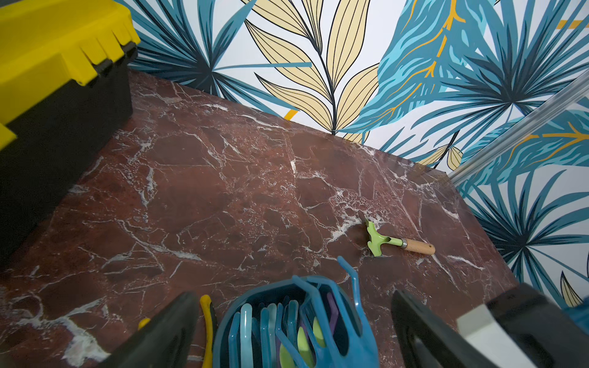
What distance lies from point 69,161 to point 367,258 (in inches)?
18.22

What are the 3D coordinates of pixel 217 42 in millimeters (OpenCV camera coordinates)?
(-156, -268, 420)

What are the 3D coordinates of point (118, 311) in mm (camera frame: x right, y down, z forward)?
(-186, 127, 218)

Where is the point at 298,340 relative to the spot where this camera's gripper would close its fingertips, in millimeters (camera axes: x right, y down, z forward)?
(4, 106, 124)

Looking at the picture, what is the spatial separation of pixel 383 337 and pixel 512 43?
0.657 m

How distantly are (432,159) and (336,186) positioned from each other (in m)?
0.472

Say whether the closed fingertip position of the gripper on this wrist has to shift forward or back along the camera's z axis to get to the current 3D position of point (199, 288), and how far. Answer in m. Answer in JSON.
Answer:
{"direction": "forward", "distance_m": 0.164}

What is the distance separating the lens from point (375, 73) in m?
0.497

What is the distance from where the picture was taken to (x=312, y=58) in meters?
0.460

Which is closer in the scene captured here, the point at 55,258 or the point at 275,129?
the point at 55,258

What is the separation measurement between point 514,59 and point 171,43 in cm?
78.6

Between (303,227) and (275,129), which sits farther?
(275,129)

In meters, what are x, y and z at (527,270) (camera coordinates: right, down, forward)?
(0.658, 0.230, 0.580)

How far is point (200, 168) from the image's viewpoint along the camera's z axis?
360 millimetres

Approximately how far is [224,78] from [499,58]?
0.657 metres

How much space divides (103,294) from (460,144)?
92.3cm

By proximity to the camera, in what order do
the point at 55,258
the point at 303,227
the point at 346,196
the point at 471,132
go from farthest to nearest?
the point at 471,132
the point at 346,196
the point at 303,227
the point at 55,258

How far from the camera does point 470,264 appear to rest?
0.513m

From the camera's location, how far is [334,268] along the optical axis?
0.353m

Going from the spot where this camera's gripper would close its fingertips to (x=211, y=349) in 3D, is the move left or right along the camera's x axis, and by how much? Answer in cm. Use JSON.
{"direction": "left", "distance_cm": 8.9}

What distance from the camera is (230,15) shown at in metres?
0.391

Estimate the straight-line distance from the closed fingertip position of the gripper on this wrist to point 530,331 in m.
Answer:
0.113

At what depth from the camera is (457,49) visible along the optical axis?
47.5 cm

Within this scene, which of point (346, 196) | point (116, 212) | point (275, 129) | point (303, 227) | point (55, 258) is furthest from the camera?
point (275, 129)

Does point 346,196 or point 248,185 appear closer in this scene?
point 248,185

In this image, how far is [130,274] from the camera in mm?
240

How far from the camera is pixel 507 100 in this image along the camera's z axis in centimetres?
58.1
